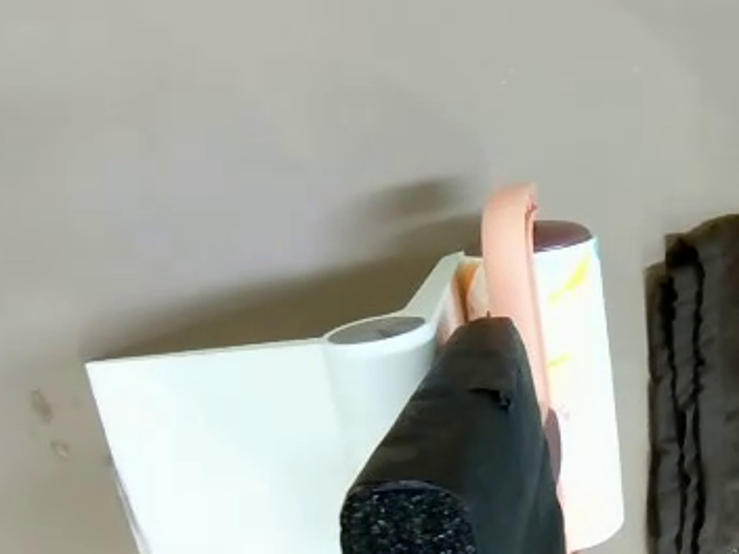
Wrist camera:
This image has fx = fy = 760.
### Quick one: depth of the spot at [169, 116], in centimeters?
22.5 cm

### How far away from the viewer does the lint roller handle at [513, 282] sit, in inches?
7.7 in

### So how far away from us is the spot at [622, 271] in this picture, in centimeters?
30.2 cm

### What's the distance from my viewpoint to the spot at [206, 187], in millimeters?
231 mm

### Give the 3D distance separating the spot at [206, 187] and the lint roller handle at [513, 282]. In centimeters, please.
9.8 cm

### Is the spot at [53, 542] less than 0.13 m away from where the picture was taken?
no

